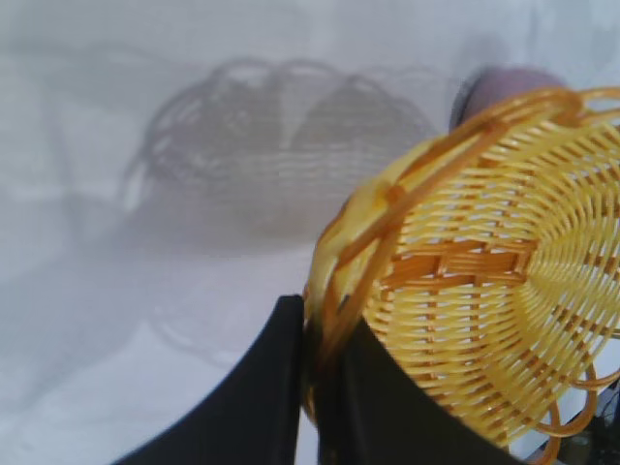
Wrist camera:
Between pixel (291, 273) and pixel (142, 14), the more distant from the lens is pixel (291, 273).
From where the picture was taken, pixel (32, 250) is about 6.1 inches away.
The depth of pixel (220, 256) is 7.8 inches.
From pixel (220, 256) to pixel (32, 250) it is 2.6 inches.
From where the picture was taken, pixel (131, 22) is about 6.4 inches away.
The distance between the lens and pixel (6, 138) is 5.7 inches.
From where the picture was taken, pixel (1, 386) is about 6.1 inches away.
